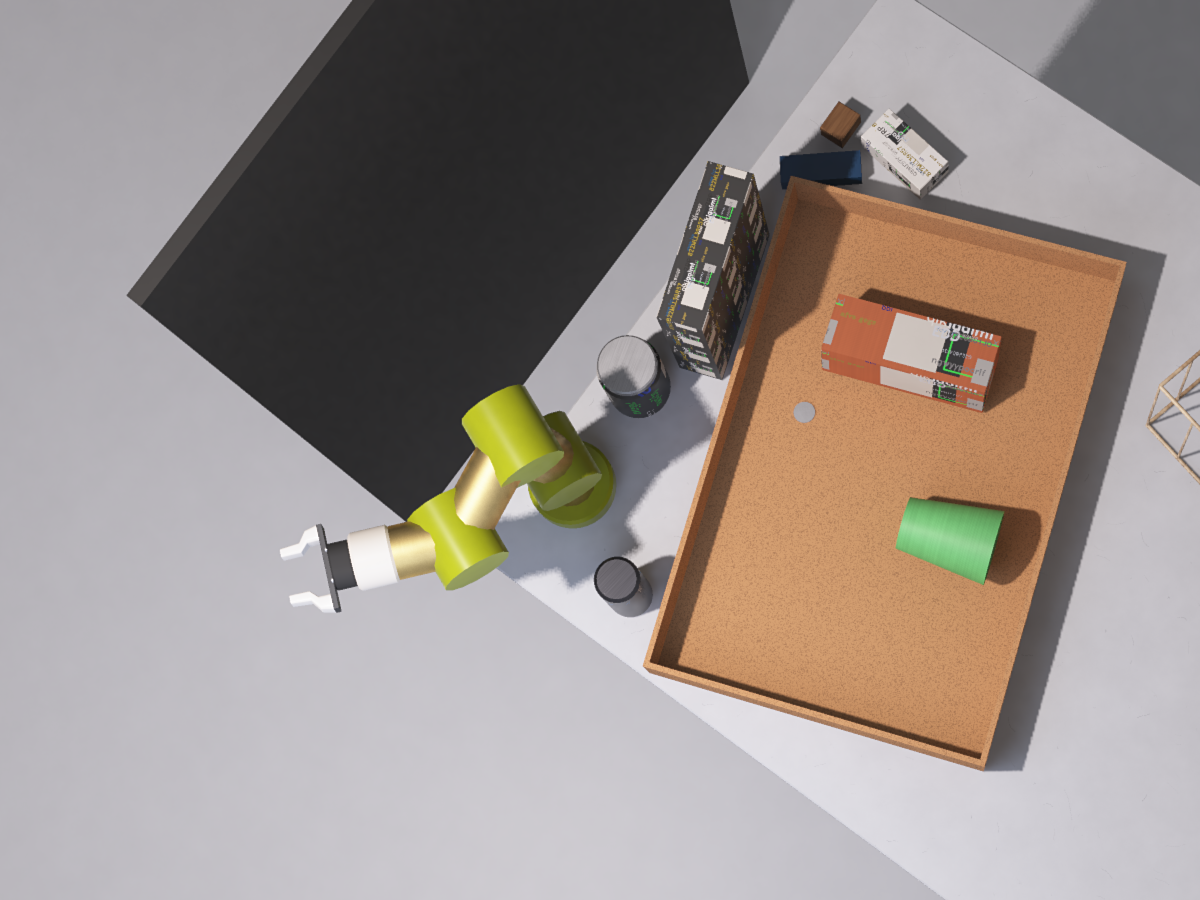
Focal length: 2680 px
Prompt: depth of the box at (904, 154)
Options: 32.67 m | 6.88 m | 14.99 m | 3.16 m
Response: 3.16 m

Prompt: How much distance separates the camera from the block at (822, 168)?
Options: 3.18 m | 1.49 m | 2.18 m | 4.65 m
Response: 3.18 m

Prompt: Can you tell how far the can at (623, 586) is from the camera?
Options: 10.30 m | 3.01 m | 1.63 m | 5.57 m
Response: 3.01 m

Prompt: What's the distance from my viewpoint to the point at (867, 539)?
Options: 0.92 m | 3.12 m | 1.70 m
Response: 3.12 m

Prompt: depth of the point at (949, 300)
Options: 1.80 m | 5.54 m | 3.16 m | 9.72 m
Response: 3.16 m

